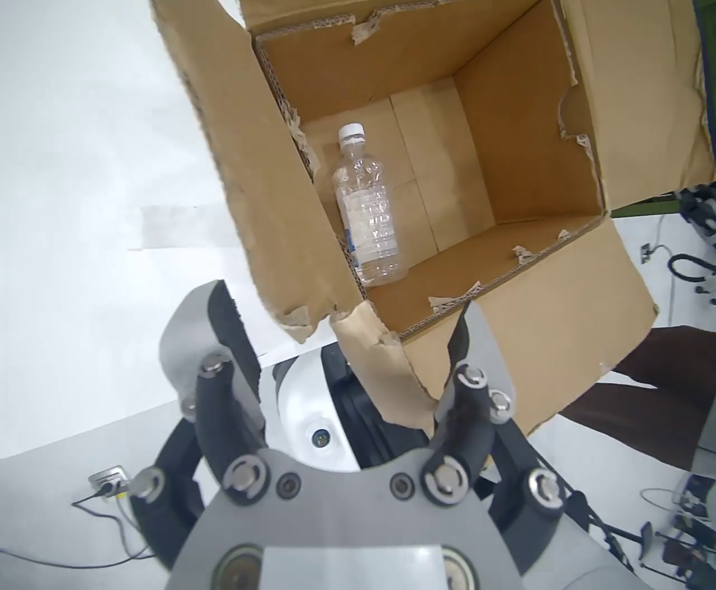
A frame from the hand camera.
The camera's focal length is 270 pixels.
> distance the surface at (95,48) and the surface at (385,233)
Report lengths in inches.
A string stretched from the surface at (95,48) to the surface at (385,233) would measure 14.4 inches.
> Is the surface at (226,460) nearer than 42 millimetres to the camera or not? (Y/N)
N
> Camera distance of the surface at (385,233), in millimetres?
Looking through the camera, the surface at (385,233) is about 311 millimetres away.
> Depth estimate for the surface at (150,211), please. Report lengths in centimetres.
The surface at (150,211) appears at a camera distance of 28.3 centimetres.
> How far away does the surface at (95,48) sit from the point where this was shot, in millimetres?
The surface at (95,48) appears at a camera distance of 241 millimetres.
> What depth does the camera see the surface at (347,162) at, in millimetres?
The distance from the camera to the surface at (347,162) is 300 millimetres.
